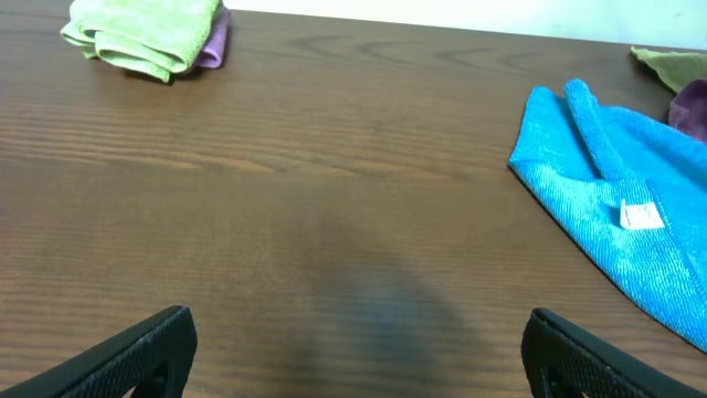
Q: depth of the cloth seen at (x=619, y=210)
In mm, please.
A: 297mm
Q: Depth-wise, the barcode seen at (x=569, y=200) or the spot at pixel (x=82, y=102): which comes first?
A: There isn't a barcode in this view.
Q: Estimate the distance between the camera and the spot at pixel (x=155, y=337). In mm, please.
A: 78mm
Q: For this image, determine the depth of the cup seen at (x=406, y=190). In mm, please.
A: I can't see the cup here.
Q: What's the range from the camera to the spot at pixel (x=631, y=50), in mm?
A: 561mm
